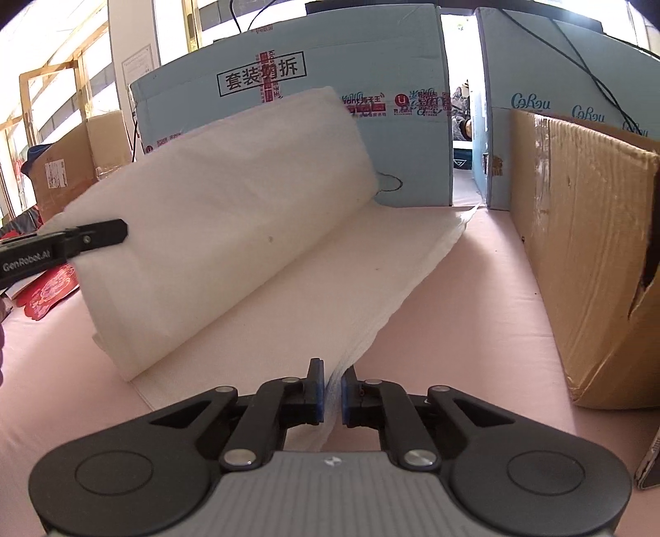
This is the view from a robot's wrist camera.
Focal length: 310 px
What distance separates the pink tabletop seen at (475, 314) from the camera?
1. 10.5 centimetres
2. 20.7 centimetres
2
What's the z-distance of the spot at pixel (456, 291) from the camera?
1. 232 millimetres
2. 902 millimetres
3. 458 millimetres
1
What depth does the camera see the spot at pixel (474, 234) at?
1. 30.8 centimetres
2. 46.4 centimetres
1
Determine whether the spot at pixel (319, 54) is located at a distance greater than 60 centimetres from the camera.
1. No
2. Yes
1
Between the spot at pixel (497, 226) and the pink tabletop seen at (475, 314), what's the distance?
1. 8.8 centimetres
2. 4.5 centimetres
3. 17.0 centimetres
3
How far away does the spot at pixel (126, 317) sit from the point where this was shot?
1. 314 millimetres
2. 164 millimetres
2
